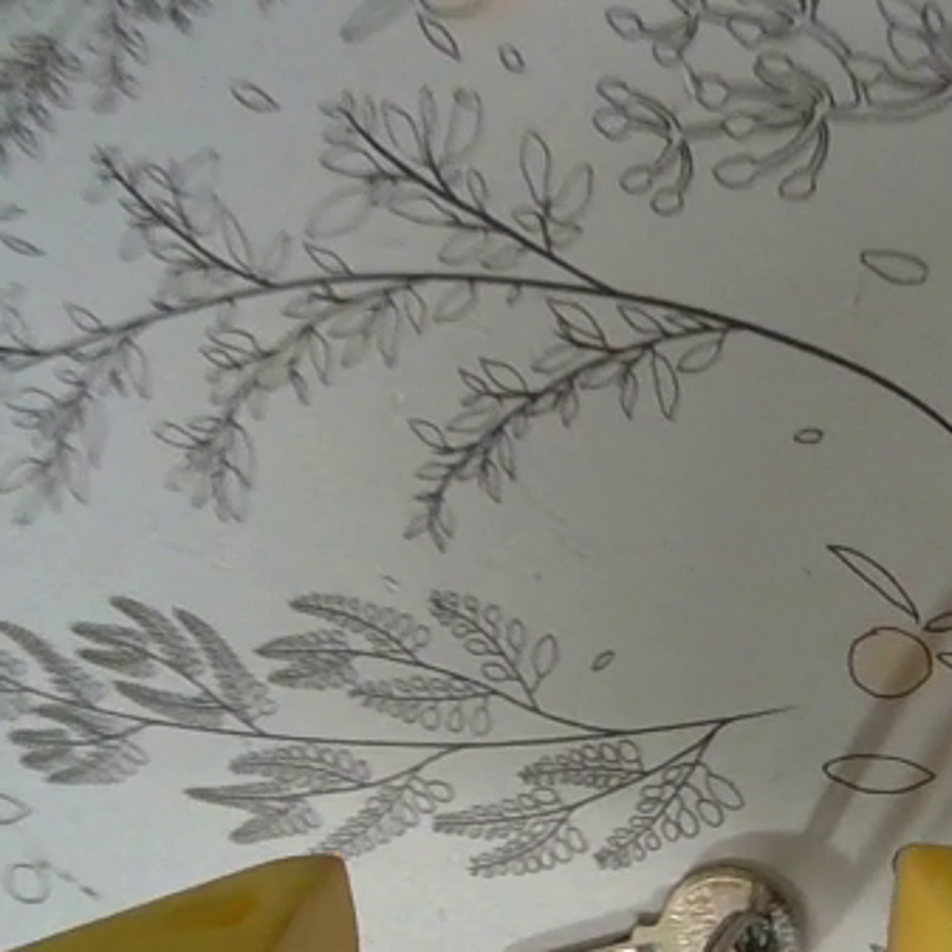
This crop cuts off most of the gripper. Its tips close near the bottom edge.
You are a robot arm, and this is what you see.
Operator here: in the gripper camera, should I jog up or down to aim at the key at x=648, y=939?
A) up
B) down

B) down

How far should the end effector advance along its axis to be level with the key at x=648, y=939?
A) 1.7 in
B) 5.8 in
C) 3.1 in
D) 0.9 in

D) 0.9 in

